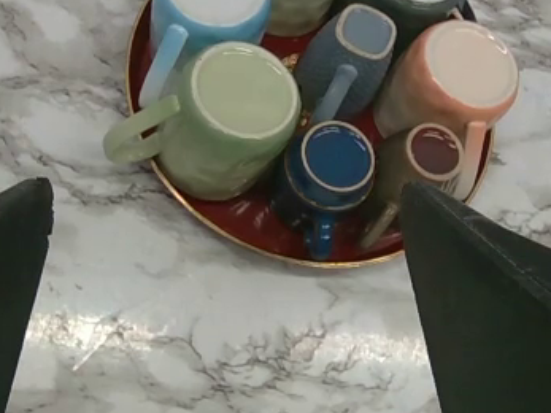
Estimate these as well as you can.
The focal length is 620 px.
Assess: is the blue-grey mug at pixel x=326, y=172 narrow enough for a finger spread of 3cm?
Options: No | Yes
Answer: No
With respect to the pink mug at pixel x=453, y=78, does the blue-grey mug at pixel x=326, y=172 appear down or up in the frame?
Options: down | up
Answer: down
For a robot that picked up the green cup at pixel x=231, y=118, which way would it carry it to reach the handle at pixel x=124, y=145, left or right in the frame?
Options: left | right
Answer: left
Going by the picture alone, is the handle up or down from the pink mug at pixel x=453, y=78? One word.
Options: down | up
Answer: down
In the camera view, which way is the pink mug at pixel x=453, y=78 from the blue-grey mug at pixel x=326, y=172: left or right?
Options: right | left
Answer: right
